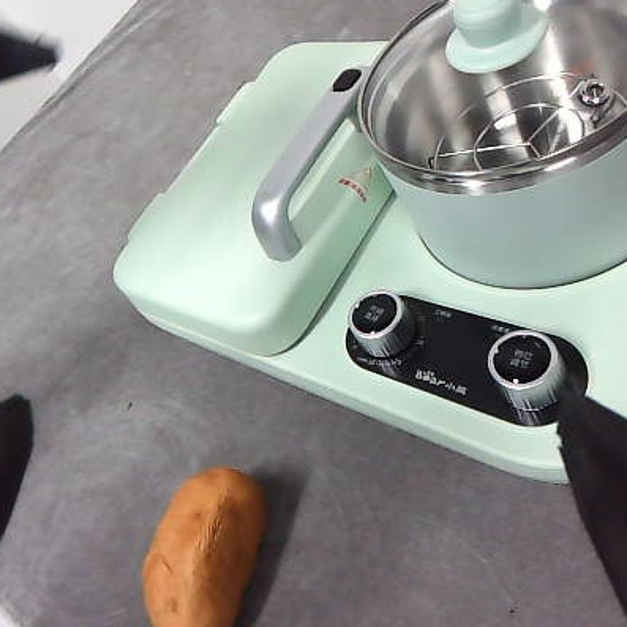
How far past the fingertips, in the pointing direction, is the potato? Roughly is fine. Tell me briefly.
The potato is 19 cm ahead.
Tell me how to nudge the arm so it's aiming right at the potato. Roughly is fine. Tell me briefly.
Roughly 5 cm to the left and 22 cm down.
